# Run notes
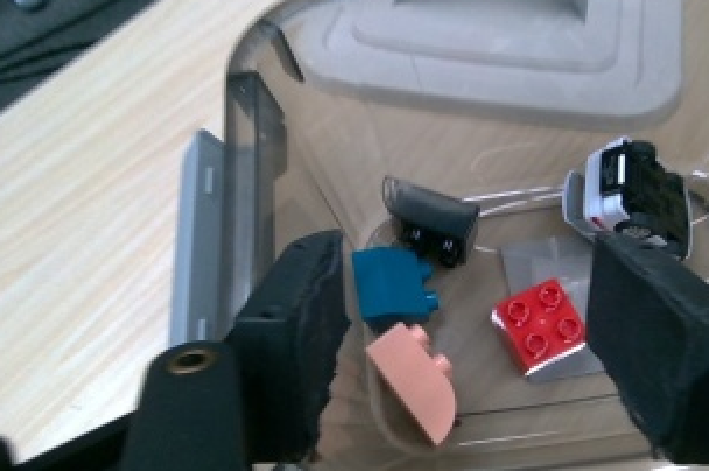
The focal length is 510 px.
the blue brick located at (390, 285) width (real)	0.032 metres.
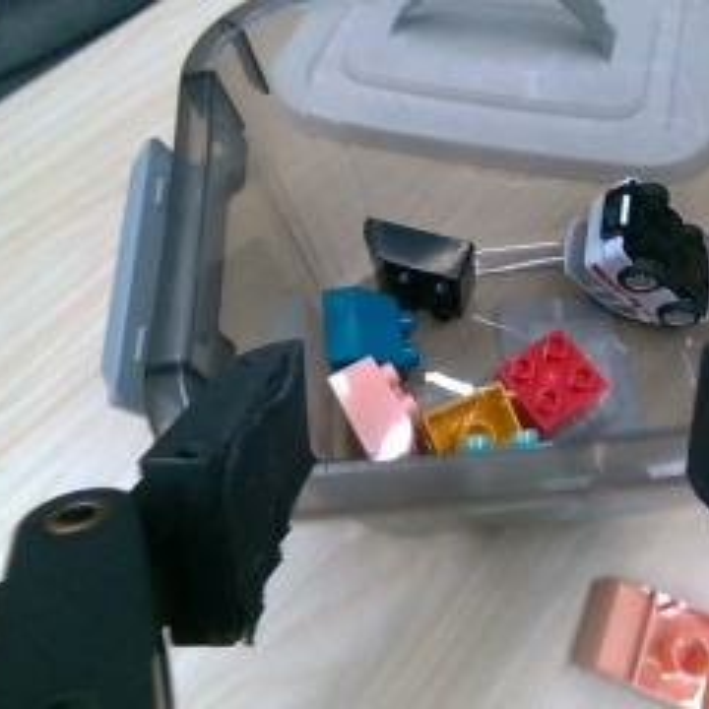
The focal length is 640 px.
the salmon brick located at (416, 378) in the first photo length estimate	0.045 metres.
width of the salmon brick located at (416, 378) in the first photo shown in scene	0.023 metres.
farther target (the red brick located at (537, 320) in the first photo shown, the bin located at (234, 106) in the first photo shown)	The red brick.
